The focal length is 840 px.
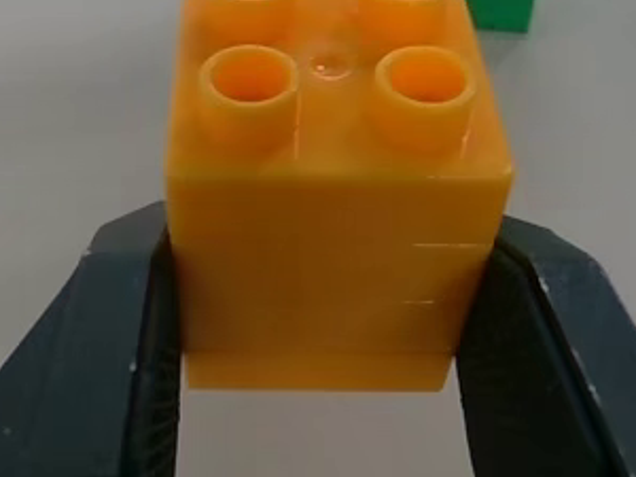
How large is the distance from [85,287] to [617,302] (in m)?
0.047

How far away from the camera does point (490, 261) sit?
3.33 inches

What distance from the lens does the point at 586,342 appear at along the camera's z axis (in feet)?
0.231

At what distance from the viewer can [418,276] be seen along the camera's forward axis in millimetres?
85

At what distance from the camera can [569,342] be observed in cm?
7.0

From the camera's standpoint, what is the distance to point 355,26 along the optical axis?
0.091 m

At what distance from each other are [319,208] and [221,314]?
0.72 inches

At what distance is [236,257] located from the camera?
0.273 feet

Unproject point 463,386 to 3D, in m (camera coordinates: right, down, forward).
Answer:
(0.015, 0.016, 0.091)

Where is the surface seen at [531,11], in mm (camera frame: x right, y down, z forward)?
(55, -59, 216)

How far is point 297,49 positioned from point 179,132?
1.7cm

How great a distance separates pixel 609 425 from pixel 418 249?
0.083ft

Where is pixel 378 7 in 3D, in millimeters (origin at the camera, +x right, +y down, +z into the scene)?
(6, -24, 86)

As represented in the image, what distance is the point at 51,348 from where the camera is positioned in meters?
0.068

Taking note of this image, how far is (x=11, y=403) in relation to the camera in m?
0.064

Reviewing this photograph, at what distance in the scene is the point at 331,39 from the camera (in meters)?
0.089
